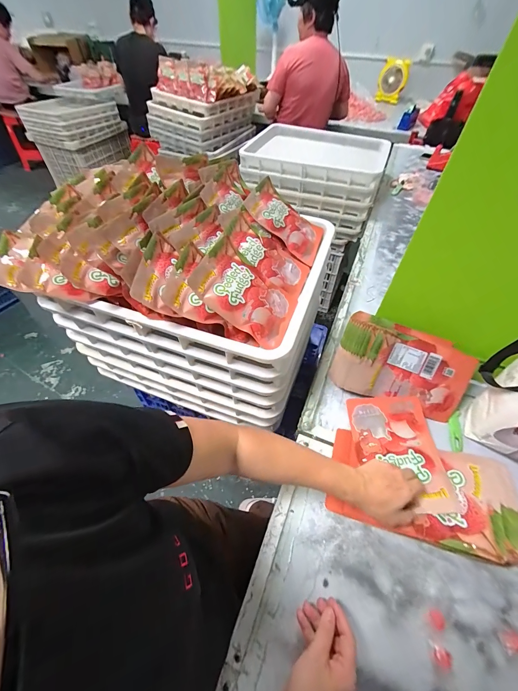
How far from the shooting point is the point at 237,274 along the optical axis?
0.546 m

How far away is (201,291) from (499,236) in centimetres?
53.2

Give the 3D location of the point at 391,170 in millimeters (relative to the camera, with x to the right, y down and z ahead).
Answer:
(685, -904, 1426)

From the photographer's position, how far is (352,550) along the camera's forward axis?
1.557 ft

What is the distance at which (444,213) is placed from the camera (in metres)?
0.471

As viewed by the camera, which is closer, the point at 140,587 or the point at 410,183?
the point at 140,587

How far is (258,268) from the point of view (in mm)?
592

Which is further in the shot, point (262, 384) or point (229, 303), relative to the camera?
point (262, 384)

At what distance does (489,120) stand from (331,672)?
75.3cm

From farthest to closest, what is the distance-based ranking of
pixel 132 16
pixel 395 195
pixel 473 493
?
1. pixel 132 16
2. pixel 395 195
3. pixel 473 493

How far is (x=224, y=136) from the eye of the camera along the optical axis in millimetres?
1825

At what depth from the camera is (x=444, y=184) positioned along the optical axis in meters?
0.438

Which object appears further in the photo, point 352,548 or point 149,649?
point 352,548

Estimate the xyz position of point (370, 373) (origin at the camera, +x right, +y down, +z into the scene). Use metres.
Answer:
(0.249, 0.063, 0.617)

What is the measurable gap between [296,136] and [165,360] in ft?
4.506

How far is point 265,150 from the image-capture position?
1.331m

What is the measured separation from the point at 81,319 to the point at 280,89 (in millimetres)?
1774

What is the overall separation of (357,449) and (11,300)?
2009mm

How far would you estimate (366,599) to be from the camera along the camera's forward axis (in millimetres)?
436

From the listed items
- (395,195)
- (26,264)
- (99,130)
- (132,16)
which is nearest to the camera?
(26,264)

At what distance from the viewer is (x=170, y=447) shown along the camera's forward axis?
1.023ft

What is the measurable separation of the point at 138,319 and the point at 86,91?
99.31 inches

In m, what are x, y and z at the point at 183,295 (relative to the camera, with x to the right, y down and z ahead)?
(-0.136, -0.091, 0.501)
